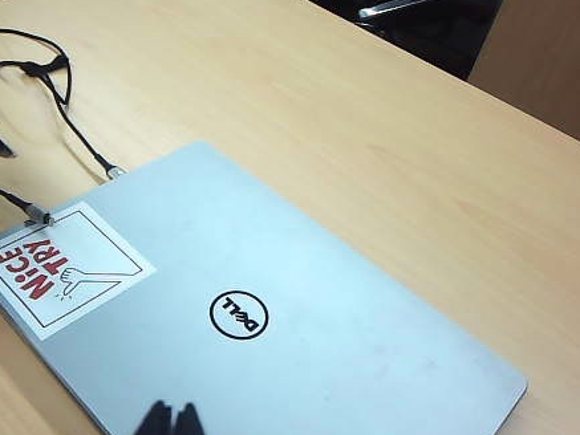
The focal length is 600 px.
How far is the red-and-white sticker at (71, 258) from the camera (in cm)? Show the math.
Physical span ~ 9.0 cm
Edge pixels: (4, 298), (117, 232)
Span in pixels = sqrt((117 - 4)**2 + (298 - 232)**2) = 131 px
Depth = focal length * physical span / span in pixels = 600 * 9.0 / 131 = 41.2 cm
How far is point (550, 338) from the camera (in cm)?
45.8
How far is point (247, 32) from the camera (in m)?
0.773
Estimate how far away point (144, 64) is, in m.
0.675
